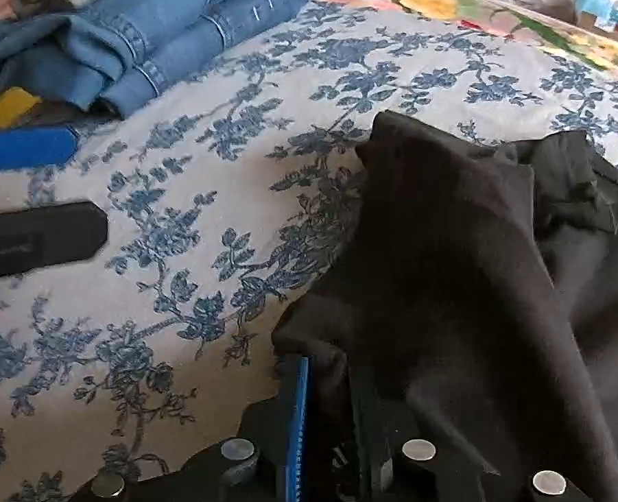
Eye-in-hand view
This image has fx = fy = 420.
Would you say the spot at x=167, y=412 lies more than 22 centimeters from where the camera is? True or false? False
